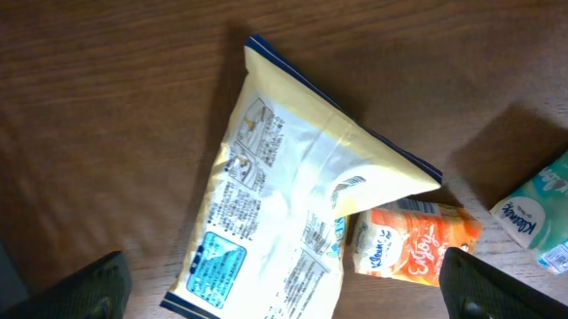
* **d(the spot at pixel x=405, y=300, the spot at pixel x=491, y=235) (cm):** 8
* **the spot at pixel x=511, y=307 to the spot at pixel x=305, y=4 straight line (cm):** 18
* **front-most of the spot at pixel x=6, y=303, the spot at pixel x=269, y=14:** spot at pixel x=269, y=14
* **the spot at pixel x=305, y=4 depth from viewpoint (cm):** 19
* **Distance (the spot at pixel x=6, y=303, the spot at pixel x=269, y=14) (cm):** 33
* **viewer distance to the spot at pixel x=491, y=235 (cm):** 23
